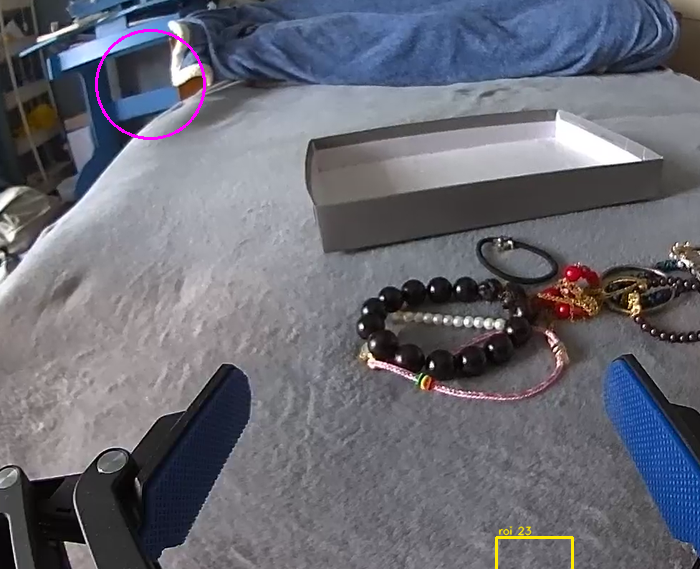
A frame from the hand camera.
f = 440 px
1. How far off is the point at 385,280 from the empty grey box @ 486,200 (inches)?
Approx. 3.7 inches.
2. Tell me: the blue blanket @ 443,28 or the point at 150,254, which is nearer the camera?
The point at 150,254.
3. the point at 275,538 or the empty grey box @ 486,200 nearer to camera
The point at 275,538.
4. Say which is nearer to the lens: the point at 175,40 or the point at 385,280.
The point at 385,280.
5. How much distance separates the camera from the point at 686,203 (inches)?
Approx. 11.6 inches.
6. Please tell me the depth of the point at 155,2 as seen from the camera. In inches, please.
Approx. 44.3 inches.
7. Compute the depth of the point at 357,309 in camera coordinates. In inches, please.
Approx. 10.0 inches.
